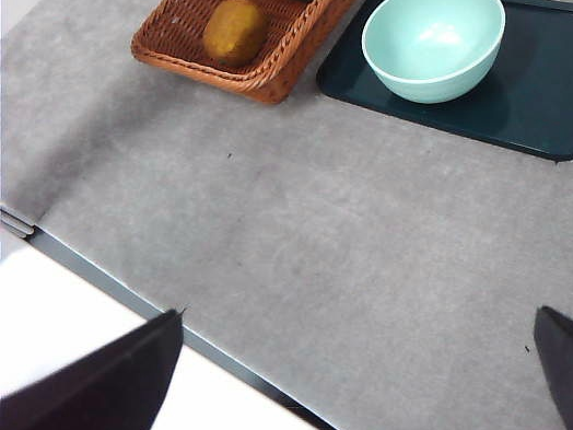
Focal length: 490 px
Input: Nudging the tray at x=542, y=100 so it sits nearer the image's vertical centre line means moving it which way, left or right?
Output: Left.
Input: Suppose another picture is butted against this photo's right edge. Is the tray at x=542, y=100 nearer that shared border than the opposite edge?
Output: Yes.
